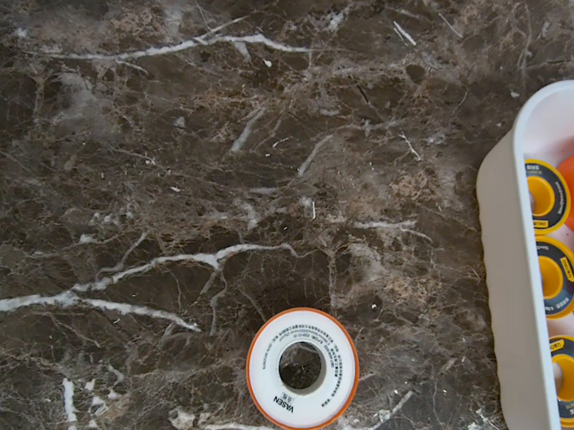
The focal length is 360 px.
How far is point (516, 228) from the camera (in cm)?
22.1
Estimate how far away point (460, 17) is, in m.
0.32
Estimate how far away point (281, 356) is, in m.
0.25
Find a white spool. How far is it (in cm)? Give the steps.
Position in the image: (301, 409)
Endpoints: (246, 369), (358, 369)
Apparent size = 358 − 246 = 112 px
Real size ≈ 7.1 cm
Distance from the camera = focal length × real size / apparent size = 360 × 7.1 / 112 = 22.8 cm
